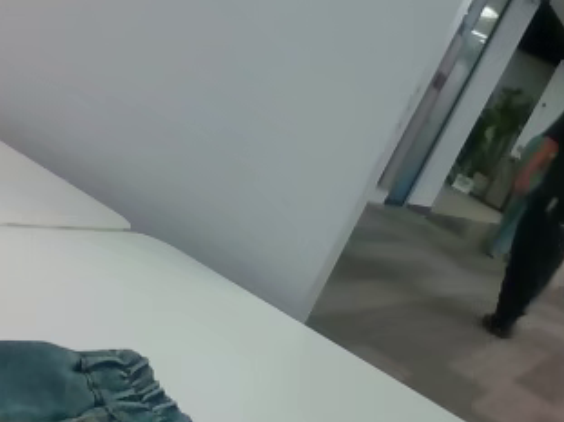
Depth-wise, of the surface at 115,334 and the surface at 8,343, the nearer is the surface at 8,343.
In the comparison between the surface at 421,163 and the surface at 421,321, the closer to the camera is the surface at 421,321.
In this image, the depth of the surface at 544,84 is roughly six hundred twenty centimetres.
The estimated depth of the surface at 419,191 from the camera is six hundred thirty-six centimetres.
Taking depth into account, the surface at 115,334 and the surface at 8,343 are seventeen centimetres apart.
